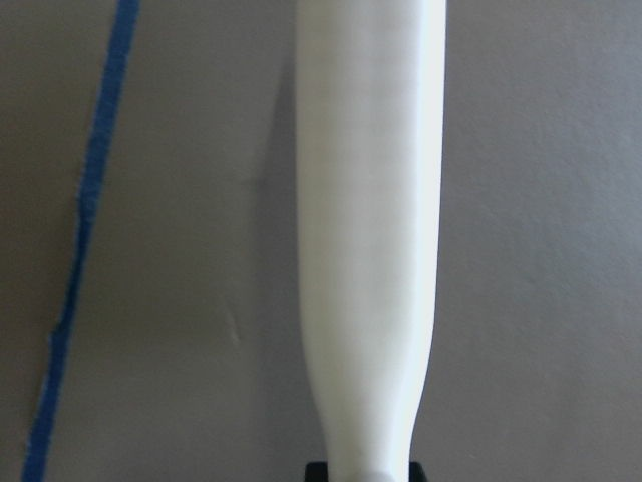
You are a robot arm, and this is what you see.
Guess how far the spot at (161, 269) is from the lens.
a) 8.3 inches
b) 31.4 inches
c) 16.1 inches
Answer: a
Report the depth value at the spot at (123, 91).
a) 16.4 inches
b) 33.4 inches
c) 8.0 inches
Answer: c
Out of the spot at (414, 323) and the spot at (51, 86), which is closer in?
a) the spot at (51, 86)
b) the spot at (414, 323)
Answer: b
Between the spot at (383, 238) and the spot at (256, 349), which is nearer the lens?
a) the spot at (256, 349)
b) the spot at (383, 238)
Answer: b
